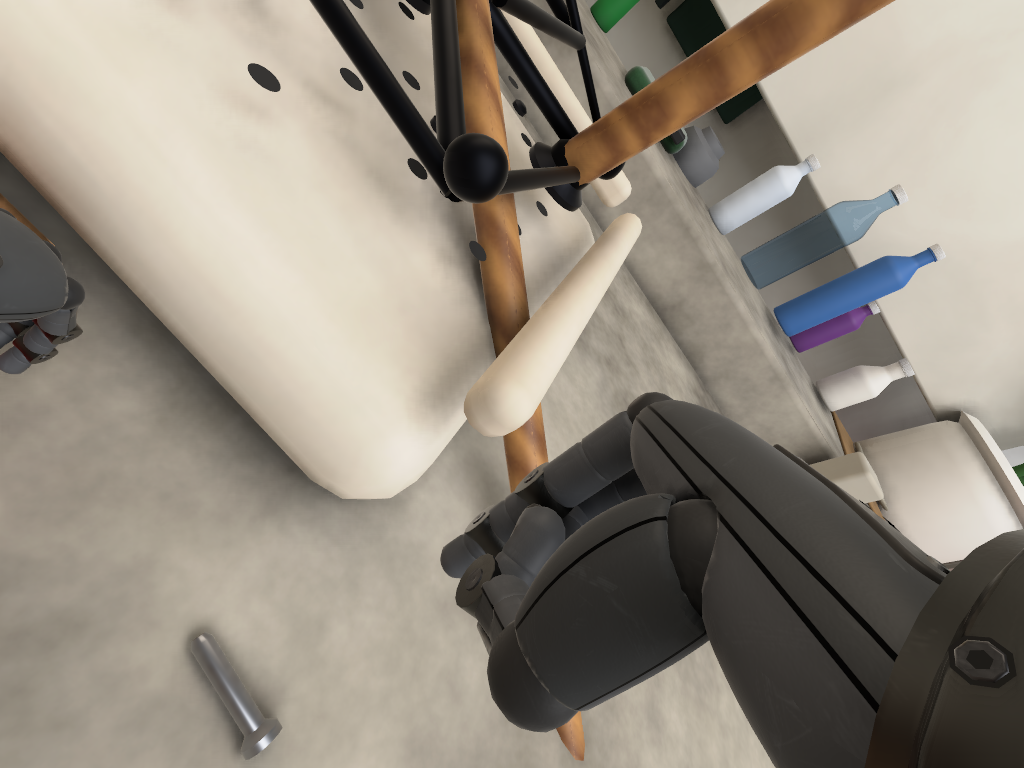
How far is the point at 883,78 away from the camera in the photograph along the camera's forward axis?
3.675 ft

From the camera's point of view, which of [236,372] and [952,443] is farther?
[952,443]

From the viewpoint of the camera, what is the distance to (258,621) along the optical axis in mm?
307

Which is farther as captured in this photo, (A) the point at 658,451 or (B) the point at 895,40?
(B) the point at 895,40

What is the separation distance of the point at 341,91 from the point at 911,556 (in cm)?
49.4

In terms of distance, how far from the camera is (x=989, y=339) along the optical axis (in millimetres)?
1300

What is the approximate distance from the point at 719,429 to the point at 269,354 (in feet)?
0.912

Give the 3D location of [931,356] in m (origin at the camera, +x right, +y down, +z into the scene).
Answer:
(1.208, -0.079, 1.370)

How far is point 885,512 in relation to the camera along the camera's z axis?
1.346 m

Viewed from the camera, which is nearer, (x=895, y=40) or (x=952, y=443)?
(x=895, y=40)

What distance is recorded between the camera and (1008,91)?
1059mm

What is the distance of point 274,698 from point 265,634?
0.038 meters

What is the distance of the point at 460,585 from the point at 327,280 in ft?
0.848

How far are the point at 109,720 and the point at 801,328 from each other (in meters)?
1.446

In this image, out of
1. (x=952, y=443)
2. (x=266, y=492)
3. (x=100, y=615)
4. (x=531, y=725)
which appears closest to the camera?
(x=531, y=725)

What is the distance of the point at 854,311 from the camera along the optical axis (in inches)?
51.71

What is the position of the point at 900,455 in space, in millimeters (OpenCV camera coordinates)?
(1122, 206, 1373)

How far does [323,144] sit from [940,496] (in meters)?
1.658

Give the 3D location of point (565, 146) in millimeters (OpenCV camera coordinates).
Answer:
(60, -267, 536)

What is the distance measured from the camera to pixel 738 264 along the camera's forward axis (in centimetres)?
132.1

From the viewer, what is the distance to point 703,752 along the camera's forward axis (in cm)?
60.0

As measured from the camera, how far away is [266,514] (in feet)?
1.105

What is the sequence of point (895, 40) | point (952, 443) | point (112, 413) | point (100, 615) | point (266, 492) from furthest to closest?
1. point (952, 443)
2. point (895, 40)
3. point (266, 492)
4. point (112, 413)
5. point (100, 615)
